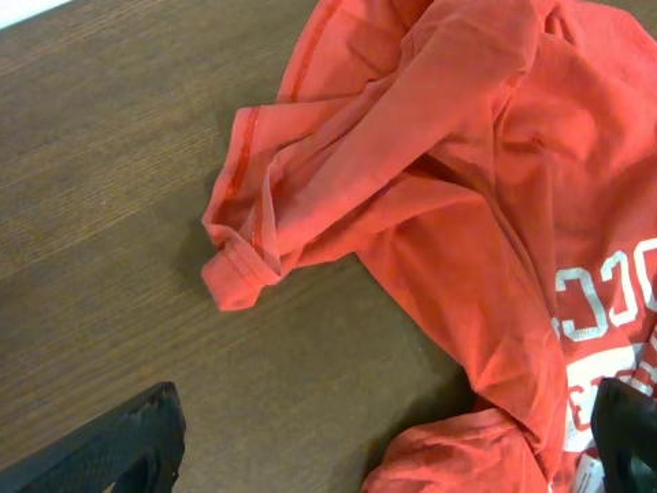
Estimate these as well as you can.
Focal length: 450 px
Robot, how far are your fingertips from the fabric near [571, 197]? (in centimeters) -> 26.6 cm.
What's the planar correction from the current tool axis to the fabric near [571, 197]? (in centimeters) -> 12.9 cm right, 3.5 cm down.
